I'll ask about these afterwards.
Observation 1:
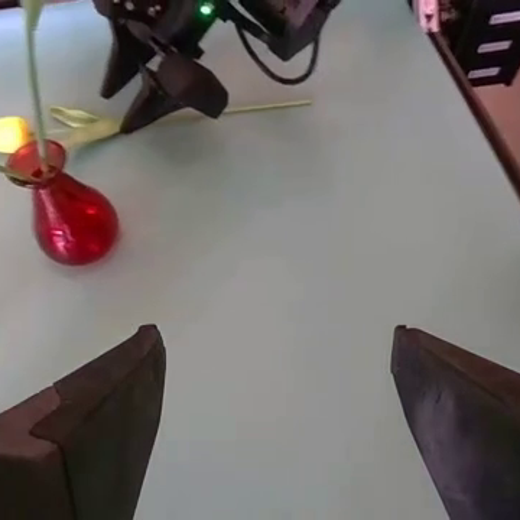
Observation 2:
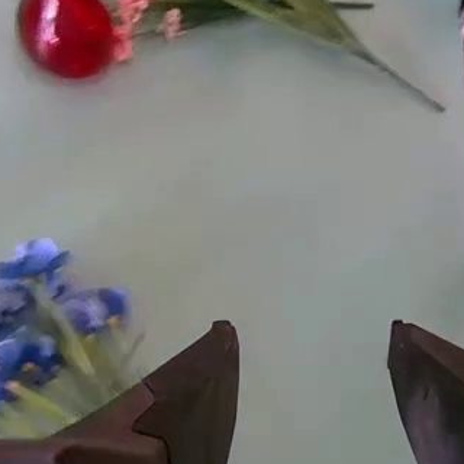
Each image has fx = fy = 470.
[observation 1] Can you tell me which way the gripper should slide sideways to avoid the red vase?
right
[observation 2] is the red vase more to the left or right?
left
